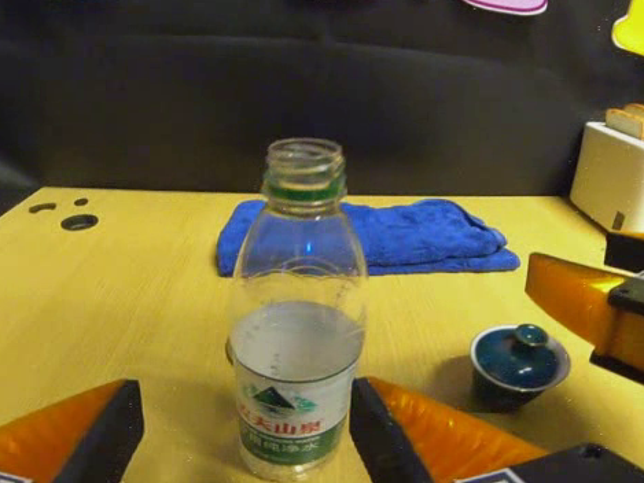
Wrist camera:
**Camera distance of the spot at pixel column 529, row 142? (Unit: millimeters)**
624 mm

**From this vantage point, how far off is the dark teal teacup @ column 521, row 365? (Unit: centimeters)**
29.6 cm

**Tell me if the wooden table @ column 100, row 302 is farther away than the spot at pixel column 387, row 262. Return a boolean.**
false

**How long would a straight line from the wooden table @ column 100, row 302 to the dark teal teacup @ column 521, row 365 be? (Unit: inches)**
15.0 in

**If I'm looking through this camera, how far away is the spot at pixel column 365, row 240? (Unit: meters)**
0.507 m

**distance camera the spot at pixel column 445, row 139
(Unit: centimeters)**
60.6 cm

